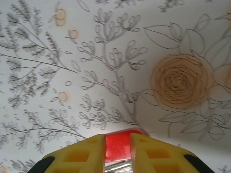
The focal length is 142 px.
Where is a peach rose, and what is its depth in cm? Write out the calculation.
Location: (180, 81)
Endpoints: (152, 72), (208, 90)
Apparent size = √((208 - 152)² + (90 - 72)²) = 59 px
Real size ≈ 3.8 cm
Depth = focal length · real size / apparent size = 142 · 3.8 / 59 = 9.1 cm
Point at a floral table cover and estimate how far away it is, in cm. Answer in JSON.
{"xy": [108, 54], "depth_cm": 10.9}
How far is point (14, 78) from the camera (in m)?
0.141
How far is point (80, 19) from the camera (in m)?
0.112
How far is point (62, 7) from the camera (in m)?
0.115
